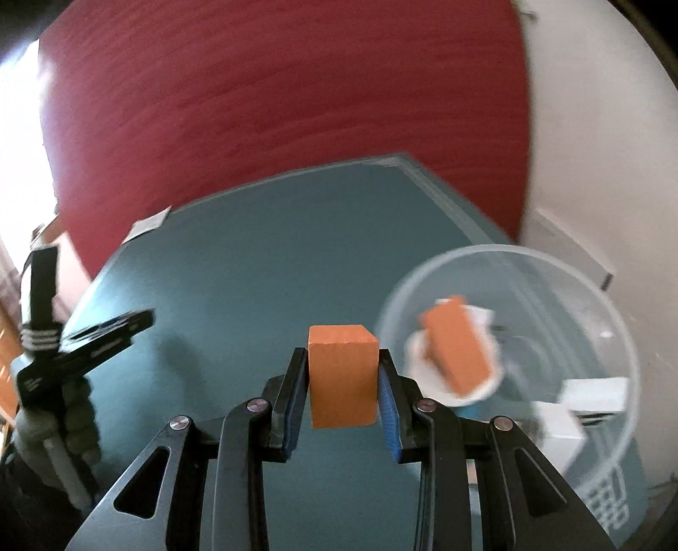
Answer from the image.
Find the dark green worktop and give the pixel.
=> (263, 253)
The bright orange wooden block at (342, 372) — depth? Measure in inches. Roughly is fine.
=> 4
